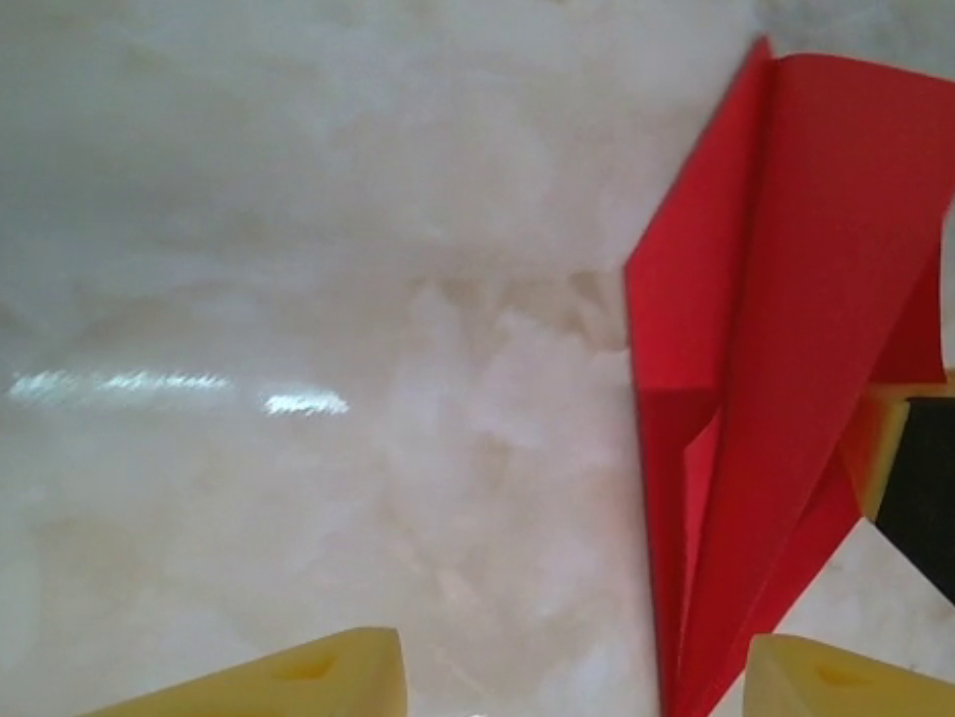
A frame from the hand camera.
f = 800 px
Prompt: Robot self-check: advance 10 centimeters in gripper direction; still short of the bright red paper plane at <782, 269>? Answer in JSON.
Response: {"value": true}

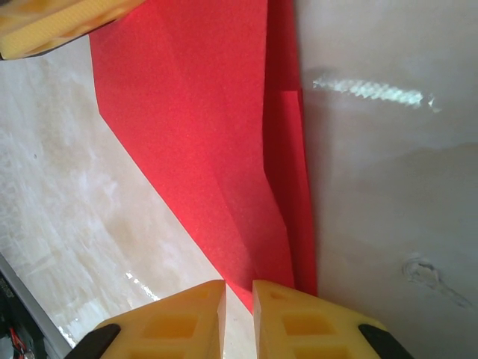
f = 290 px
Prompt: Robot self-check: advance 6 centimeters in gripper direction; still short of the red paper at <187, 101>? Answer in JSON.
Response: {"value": false}

